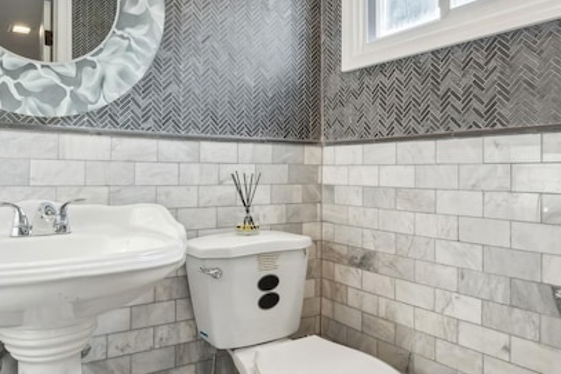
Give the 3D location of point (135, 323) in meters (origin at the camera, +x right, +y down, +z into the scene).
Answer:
(-0.51, 0.48, 1.61)

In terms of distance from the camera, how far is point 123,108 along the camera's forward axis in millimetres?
1577

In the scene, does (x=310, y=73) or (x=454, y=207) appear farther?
(x=310, y=73)

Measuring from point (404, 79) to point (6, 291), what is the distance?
1460 mm

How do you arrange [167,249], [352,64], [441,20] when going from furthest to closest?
[352,64] > [441,20] > [167,249]

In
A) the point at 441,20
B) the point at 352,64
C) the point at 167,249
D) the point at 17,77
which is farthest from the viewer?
the point at 352,64

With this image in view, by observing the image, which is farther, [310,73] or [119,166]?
[310,73]

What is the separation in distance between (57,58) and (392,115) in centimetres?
121

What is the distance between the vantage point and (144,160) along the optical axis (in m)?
1.62

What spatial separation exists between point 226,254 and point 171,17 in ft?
2.94

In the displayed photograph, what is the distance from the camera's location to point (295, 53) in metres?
2.04

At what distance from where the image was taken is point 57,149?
1454 millimetres

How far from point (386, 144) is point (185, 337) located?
42.0 inches

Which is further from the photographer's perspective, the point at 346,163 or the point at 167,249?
the point at 346,163

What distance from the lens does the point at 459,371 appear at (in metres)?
1.56

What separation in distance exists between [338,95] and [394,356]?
3.57 ft

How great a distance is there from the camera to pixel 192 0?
1732mm

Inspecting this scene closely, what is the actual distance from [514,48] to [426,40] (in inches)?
12.4

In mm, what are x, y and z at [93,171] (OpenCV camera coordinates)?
(-633, -51, 1518)

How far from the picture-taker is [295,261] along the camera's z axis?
5.65 ft

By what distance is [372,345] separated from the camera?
1869 millimetres

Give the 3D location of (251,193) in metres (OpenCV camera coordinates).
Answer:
(-0.12, 0.03, 1.90)

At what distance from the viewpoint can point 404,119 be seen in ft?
5.73
